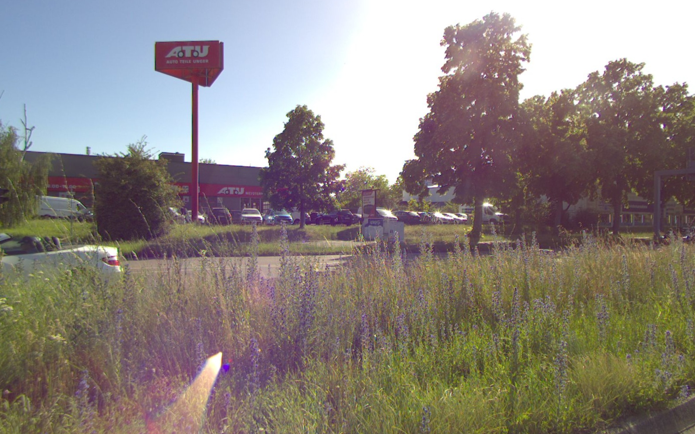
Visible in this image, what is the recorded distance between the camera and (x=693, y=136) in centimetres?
4801

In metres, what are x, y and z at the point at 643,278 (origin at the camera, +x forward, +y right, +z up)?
(6.84, 4.47, -0.90)

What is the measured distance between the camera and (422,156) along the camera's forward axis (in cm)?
3386

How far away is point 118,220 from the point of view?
26.6m

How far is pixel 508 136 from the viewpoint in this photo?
1208 inches

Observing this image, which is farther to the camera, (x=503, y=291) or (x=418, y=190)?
(x=418, y=190)

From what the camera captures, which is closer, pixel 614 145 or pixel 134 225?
pixel 134 225

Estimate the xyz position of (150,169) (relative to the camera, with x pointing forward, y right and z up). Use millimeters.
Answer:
(25923, -12142, 2834)

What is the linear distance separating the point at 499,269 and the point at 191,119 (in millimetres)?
32434

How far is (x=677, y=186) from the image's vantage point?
4719 cm

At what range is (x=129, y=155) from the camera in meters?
26.8

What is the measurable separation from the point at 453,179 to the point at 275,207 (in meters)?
13.4

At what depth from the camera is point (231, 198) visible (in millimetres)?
57084

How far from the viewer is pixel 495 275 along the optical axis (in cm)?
540

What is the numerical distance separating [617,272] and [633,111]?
42.5 metres

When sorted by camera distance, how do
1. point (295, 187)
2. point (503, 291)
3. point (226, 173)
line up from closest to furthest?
point (503, 291)
point (295, 187)
point (226, 173)

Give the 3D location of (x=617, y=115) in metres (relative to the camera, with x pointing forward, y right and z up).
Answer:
(42.54, 25.49, 9.30)

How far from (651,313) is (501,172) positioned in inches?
1132

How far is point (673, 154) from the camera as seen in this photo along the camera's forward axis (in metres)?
47.8

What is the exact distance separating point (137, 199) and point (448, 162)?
2059 centimetres

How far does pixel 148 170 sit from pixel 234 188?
102 feet

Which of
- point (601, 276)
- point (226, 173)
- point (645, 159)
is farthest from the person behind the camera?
point (226, 173)
